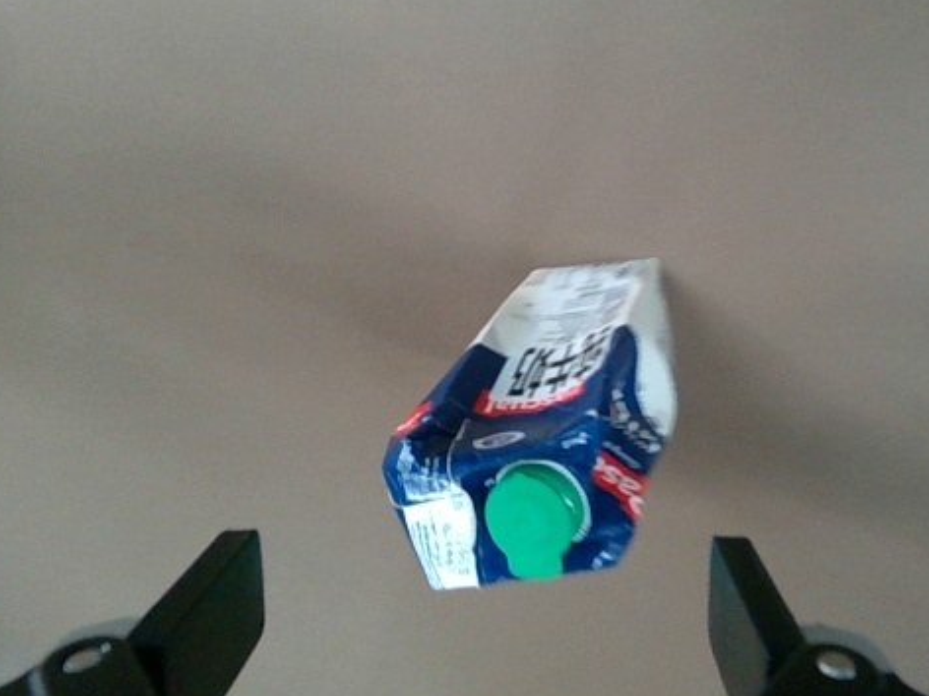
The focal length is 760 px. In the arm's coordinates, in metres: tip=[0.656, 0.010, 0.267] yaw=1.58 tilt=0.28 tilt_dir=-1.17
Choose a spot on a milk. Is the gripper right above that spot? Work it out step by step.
Milk: at (552, 413)
Spot straight below the gripper: (598, 367)
Error right in the image ≈ -0.012 m
Error up in the image ≈ -0.010 m
Image right, in the arm's axes = (cos(yaw), sin(yaw)) = (cos(1.58), sin(1.58)) = (-0.009, 1.000)
Image up, in the arm's axes = (-sin(yaw), cos(yaw)) = (-1.000, -0.009)
Move = error right * image right + error up * image up = -0.012 * (-0.009, 1.000) + (-0.010) * (-1.000, -0.009) = (0.010, -0.012) m
Goal = tip + move = (0.656, 0.010) + (0.010, -0.012) = (0.666, -0.002) m
Distance to move = sqrt(0.010^2 + (-0.012)^2) = 0.016 m
Lined up (within 0.02 m)? 0.016 < 0.02, so yes
